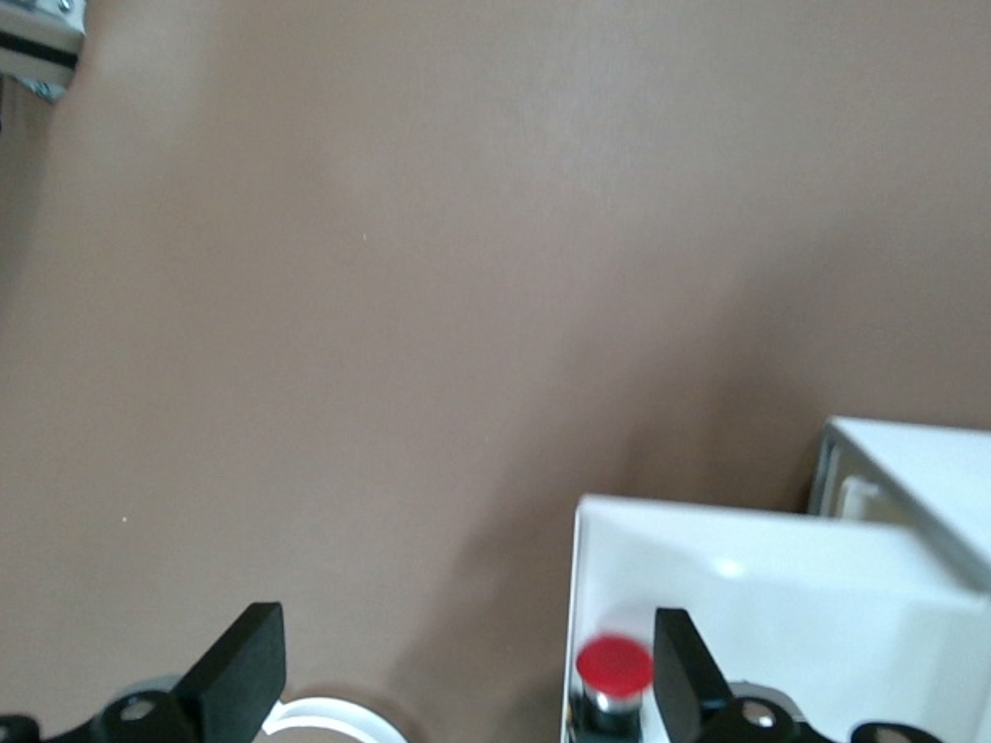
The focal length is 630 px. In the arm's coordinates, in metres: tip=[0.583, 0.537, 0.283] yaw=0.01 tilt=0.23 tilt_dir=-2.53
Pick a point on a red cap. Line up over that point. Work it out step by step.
Red cap: pixel (615, 667)
Spot straight below the gripper: (573, 379)
Gap right in the picture ≈ 0.036 m
Gap up in the picture ≈ -0.093 m
Picture right, in the arm's axes = (cos(yaw), sin(yaw)) = (cos(0.01), sin(0.01)) = (1.000, 0.010)
Picture up, in the arm's axes = (-sin(yaw), cos(yaw)) = (-0.010, 1.000)
Move = gap right × picture right + gap up × picture up = 0.036 × (1.000, 0.010) + (-0.093) × (-0.010, 1.000) = (0.037, -0.093) m
Target = tip + move = (0.583, 0.537) + (0.037, -0.093) = (0.620, 0.444) m
Length of the move = √(0.037² + (-0.093)²) = 0.100 m
Already lined up (within 0.02 m)? 0.100 ≥ 0.02, so no
